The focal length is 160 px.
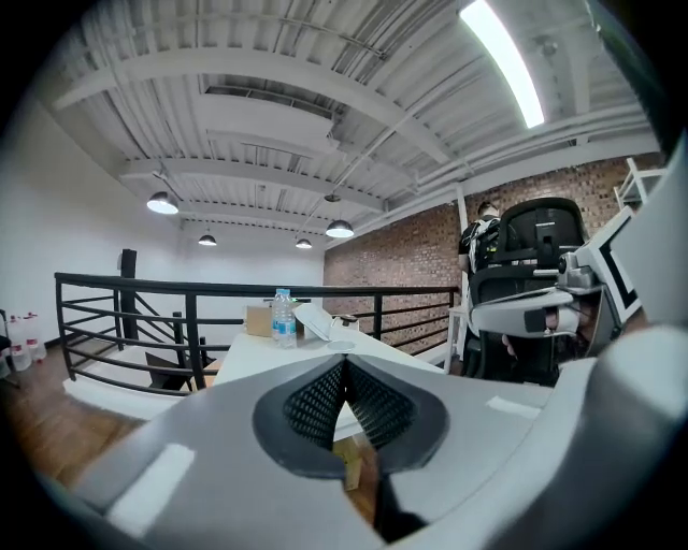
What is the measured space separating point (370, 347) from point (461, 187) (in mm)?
2737

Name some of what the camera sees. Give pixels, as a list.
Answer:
- cup (341,345)

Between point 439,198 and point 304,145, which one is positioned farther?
point 439,198

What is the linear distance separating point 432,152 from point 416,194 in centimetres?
110.8

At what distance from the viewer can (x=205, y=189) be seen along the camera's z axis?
2.859 metres

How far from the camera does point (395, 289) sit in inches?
57.76

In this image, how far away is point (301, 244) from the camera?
5026 mm

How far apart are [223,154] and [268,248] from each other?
3596 mm

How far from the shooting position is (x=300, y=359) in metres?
0.489

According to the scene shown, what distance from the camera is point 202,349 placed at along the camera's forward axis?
0.768 meters

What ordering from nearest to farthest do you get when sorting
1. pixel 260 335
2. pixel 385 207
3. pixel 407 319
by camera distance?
1. pixel 260 335
2. pixel 407 319
3. pixel 385 207

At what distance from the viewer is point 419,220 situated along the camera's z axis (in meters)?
2.811

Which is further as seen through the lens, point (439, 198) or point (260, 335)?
point (439, 198)

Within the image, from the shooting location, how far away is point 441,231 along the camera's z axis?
7.975ft

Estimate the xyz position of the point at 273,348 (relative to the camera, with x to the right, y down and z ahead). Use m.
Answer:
(-0.262, 0.279, 0.550)

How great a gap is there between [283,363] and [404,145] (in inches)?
109.74

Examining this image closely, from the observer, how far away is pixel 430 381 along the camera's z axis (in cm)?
6.0

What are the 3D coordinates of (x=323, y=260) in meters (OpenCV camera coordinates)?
(-0.797, -0.542, 6.264)
